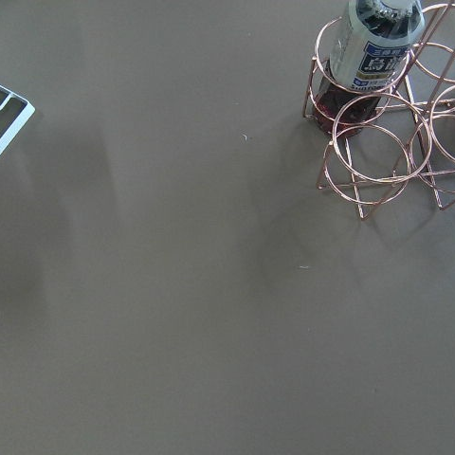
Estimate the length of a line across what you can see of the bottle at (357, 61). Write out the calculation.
Physical size ≈ 5.8 cm
Opposite edges: (330, 52), (393, 73)
Size in the image = √((393 − 330)² + (73 − 52)²) = 66 px
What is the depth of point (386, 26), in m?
0.327
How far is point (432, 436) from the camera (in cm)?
42.5
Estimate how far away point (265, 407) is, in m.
0.429
